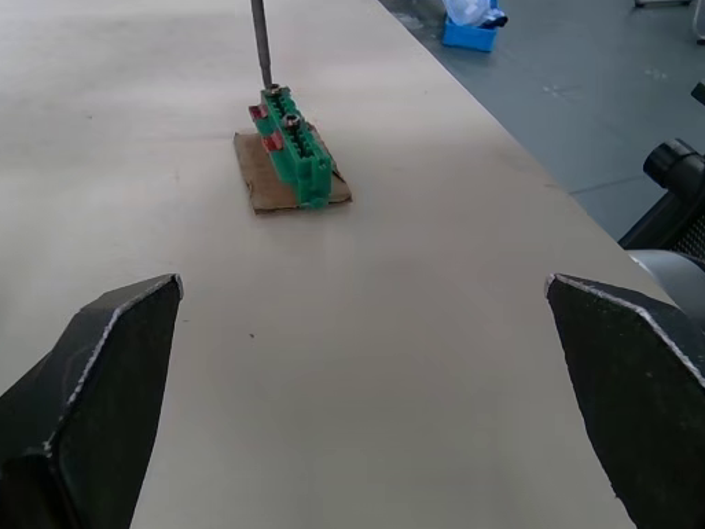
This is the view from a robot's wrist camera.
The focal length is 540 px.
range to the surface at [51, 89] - 18 centimeters
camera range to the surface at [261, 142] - 16 centimeters
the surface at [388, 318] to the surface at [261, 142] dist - 7 centimeters
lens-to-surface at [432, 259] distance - 14 centimeters
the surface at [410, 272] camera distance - 14 centimeters
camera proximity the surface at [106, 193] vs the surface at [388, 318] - the surface at [388, 318]
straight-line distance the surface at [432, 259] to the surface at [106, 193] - 9 centimeters
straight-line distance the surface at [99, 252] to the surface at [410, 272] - 8 centimeters
